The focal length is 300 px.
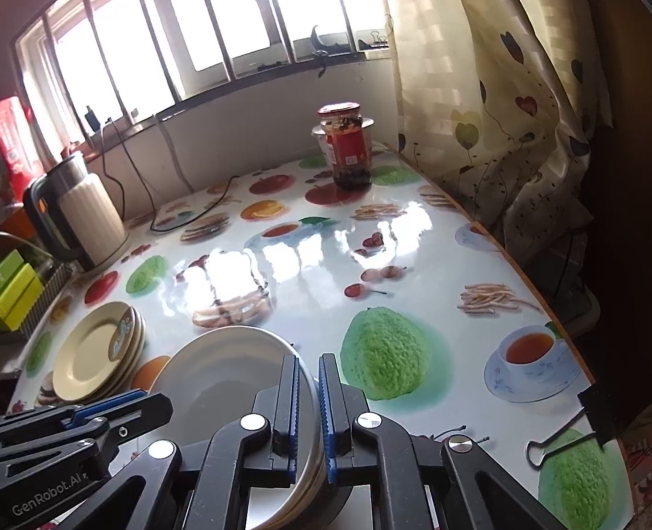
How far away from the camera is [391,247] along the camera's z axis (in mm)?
330

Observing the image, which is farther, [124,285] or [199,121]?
[199,121]

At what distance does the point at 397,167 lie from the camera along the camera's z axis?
51.0cm

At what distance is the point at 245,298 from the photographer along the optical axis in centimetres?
31.5

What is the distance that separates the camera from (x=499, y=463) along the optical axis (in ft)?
0.450

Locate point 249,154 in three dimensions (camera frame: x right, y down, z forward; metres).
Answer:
(-0.174, -0.262, 0.644)

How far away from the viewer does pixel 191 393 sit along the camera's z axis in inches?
5.79

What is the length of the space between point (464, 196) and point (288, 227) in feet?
1.160

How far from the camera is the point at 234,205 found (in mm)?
524

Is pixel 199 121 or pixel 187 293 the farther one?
pixel 199 121

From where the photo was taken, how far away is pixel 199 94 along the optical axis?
1.784ft

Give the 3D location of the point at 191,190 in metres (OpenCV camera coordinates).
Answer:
(-0.334, -0.192, 0.671)

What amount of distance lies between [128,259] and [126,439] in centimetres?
47.5

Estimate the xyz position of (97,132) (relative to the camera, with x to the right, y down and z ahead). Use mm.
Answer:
(-572, -357, 533)

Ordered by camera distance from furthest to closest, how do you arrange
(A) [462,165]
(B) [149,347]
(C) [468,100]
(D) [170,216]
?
1. (D) [170,216]
2. (A) [462,165]
3. (C) [468,100]
4. (B) [149,347]

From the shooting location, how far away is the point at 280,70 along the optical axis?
0.544m

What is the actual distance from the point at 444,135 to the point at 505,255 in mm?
314

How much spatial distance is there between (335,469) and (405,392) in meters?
0.153

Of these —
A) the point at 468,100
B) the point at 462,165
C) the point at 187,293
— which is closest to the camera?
the point at 187,293

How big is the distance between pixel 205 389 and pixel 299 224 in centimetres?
29.6

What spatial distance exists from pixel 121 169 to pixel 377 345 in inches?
28.99

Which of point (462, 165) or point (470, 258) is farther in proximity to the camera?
point (462, 165)

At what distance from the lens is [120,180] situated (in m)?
0.605
